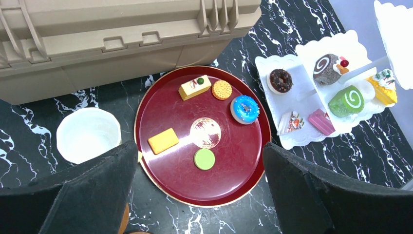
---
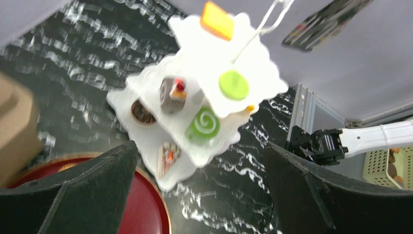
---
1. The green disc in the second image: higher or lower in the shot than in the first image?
higher
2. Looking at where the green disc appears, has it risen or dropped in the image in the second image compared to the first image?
risen
